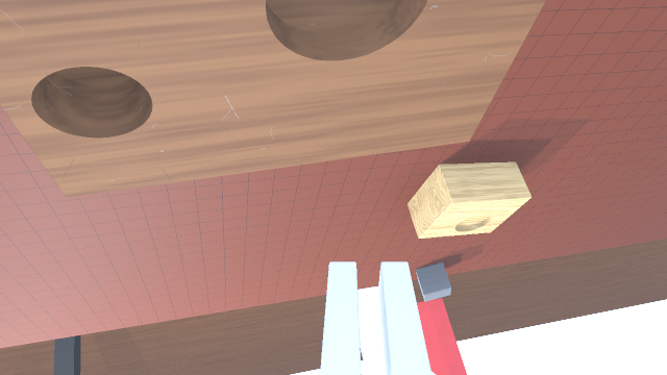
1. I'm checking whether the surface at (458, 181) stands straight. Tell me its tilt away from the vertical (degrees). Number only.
0
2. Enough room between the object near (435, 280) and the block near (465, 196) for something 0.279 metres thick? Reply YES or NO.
NO
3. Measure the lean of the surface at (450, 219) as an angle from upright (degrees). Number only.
89
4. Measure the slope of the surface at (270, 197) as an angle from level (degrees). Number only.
0
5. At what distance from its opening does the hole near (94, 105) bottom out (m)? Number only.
0.025
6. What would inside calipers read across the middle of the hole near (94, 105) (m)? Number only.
0.037
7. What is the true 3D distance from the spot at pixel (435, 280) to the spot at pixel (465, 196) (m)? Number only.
0.208
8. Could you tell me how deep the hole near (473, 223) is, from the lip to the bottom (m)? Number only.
0.004
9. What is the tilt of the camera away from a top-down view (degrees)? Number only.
62
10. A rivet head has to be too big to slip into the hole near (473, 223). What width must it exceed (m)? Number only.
0.027
